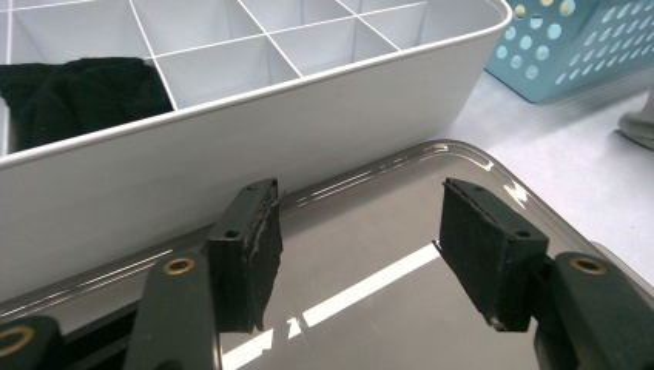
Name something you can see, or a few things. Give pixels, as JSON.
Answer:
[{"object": "clear lid", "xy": [401, 232]}]

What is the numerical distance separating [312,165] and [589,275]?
0.13 meters

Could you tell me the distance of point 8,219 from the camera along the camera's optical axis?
0.11 m

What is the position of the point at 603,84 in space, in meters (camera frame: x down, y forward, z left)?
(-0.086, 0.281, -0.234)

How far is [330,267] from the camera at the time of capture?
163mm

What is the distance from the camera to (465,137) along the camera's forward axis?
23.0cm

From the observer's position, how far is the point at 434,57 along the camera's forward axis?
0.512 feet

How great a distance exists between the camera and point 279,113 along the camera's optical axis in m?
0.13

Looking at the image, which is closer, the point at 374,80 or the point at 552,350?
the point at 552,350

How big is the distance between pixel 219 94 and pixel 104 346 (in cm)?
16.5

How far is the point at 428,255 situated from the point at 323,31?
5.75 inches

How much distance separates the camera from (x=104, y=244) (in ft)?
0.46

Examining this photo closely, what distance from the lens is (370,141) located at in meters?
0.18

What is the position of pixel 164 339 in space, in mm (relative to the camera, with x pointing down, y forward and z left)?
(23, 49, 24)

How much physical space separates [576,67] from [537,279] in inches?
9.65

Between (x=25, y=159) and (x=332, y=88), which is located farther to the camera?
(x=332, y=88)

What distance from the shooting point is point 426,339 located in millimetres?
145
